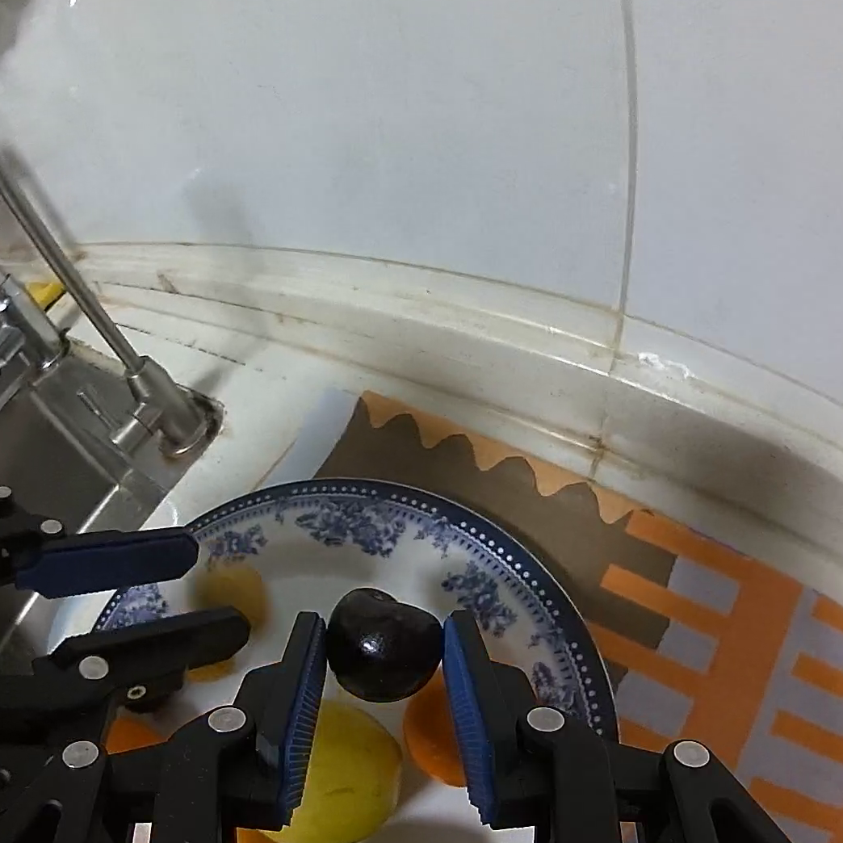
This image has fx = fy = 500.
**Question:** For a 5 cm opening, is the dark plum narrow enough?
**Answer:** yes

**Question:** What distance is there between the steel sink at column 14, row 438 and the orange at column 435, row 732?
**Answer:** 44.6 cm

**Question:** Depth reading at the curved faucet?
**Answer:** 14.9 cm

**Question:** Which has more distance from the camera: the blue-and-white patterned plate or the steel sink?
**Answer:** the steel sink

